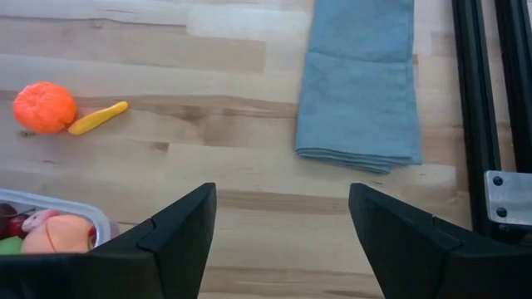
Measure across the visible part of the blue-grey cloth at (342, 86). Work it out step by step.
Real size ~ 12.3 cm
Opposite edges: (302, 86), (413, 86)
Size in the image = 413 - 302 = 111 px
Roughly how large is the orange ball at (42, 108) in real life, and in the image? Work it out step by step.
Real size ~ 5.1 cm
Opposite edges: (25, 126), (64, 88)
Size in the image = sqrt((64 - 25)**2 + (126 - 88)**2) = 54 px
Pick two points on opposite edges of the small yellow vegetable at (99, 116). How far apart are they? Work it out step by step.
Real size ~ 6.7 cm
Opposite edges: (69, 132), (127, 103)
Size in the image = sqrt((127 - 69)**2 + (132 - 103)**2) = 65 px
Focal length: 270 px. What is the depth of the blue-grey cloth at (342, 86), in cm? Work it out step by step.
Distance from the camera = focal length * real size / size in the image = 270 * 12.3 / 111 = 29.9 cm
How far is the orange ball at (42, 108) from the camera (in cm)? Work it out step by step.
Distance from the camera = focal length * real size / size in the image = 270 * 5.1 / 54 = 25.5 cm
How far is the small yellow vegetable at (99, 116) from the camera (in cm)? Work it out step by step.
Distance from the camera = focal length * real size / size in the image = 270 * 6.7 / 65 = 27.8 cm
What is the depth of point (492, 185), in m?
0.26
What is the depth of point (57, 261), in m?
0.03
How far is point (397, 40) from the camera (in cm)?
30.9
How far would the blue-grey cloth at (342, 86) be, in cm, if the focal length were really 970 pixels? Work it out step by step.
Distance from the camera = focal length * real size / size in the image = 970 * 12.3 / 111 = 107.5 cm
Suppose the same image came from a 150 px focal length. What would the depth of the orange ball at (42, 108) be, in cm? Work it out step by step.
Distance from the camera = focal length * real size / size in the image = 150 * 5.1 / 54 = 14.2 cm
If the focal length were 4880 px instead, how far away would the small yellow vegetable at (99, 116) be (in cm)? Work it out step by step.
Distance from the camera = focal length * real size / size in the image = 4880 * 6.7 / 65 = 503.0 cm
